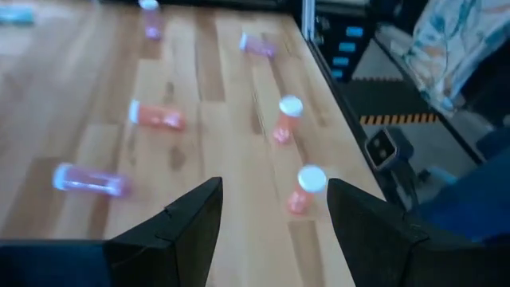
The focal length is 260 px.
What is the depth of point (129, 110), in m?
0.346
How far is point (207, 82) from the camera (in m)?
0.408
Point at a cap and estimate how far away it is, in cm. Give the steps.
Location: (60, 171)
Endpoints: (57, 188), (64, 162)
Apparent size = √((64 - 57)² + (188 - 162)²) = 27 px
Physical size ≈ 2.5 cm
Distance = focal length × physical size / apparent size = 260 × 2.5 / 27 = 24.1 cm
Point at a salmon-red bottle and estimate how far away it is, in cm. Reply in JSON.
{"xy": [312, 180], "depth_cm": 24.8}
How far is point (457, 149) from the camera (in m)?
1.740
